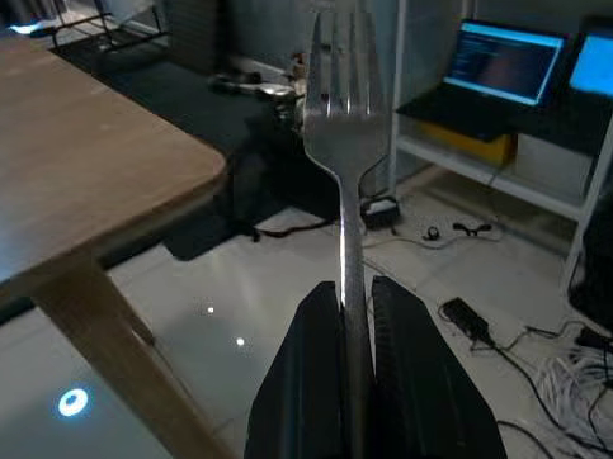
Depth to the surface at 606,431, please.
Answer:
Roughly 872 mm.
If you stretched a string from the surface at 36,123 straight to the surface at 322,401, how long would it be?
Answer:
About 513 mm apart.
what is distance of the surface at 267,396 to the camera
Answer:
73 mm, roughly.
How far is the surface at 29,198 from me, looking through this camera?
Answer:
The surface at 29,198 sits about 357 mm away.
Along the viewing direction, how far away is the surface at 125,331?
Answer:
Around 454 mm.
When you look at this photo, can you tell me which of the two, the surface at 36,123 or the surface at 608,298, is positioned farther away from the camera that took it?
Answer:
Farther: the surface at 608,298
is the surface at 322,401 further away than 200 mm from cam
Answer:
No
